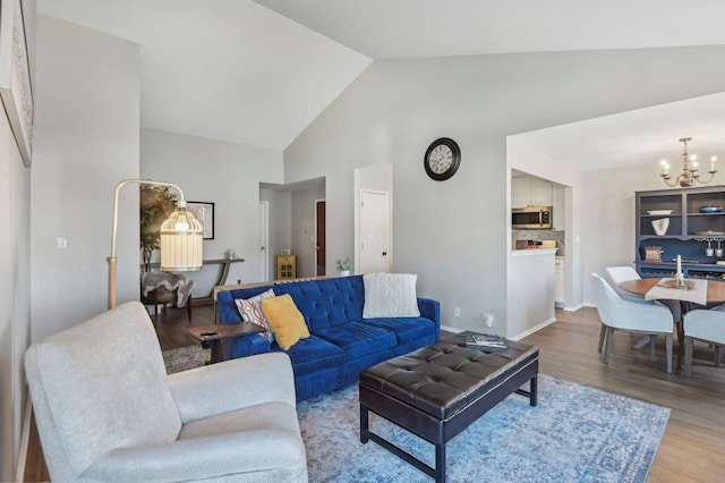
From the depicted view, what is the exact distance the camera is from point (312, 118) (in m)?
6.29

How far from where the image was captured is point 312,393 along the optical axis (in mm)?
2484

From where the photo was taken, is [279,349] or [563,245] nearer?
[279,349]

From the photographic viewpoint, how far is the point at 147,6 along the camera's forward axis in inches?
144

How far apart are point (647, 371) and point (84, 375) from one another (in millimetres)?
4007

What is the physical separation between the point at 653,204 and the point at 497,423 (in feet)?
16.8

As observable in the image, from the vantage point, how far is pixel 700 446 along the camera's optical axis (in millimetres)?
2055

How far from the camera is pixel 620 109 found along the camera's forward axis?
3.16m

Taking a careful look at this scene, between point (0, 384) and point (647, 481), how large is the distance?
280 centimetres

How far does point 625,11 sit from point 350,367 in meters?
3.19

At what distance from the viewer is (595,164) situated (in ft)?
17.7

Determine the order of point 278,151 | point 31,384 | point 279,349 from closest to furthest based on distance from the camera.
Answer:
point 31,384
point 279,349
point 278,151

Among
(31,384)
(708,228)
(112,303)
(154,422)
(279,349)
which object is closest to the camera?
(31,384)

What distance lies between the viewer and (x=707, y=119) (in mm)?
3301

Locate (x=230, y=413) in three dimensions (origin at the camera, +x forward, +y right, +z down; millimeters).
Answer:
(1567, -577, 751)

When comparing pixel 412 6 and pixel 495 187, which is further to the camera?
pixel 495 187

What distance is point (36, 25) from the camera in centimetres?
338

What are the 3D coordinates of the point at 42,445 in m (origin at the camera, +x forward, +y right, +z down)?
(1.03, -0.92, 0.59)

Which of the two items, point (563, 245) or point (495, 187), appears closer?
point (495, 187)

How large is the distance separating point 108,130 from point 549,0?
419 cm

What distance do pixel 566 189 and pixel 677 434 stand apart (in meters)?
4.28

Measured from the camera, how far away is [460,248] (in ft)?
14.1

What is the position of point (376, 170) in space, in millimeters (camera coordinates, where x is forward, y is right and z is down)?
(6246, 247, -1235)
